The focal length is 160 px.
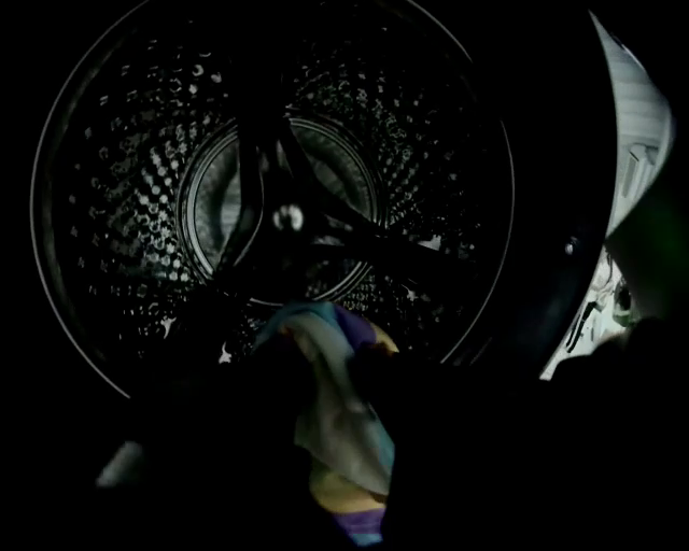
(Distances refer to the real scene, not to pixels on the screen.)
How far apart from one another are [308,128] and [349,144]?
4.25 inches

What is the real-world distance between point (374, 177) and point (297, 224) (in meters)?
0.235

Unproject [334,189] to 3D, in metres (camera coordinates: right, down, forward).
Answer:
(-0.017, -0.208, 0.375)

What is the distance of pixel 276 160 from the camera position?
0.305 m

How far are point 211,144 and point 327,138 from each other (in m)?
0.270

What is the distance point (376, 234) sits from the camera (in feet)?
1.430

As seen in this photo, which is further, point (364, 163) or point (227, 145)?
point (364, 163)

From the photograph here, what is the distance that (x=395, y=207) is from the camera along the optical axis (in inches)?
14.77

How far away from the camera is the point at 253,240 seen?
351mm

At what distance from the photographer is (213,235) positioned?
1.048 ft

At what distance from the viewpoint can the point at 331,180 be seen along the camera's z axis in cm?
36.7

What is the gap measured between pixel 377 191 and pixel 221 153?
0.389 metres

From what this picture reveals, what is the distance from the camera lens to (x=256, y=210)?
31.5cm

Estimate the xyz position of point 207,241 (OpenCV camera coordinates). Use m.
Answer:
(-0.318, -0.077, 0.319)

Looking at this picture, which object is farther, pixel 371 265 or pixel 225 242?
pixel 371 265

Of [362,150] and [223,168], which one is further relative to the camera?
[362,150]

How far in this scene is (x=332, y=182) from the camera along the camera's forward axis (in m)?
0.369
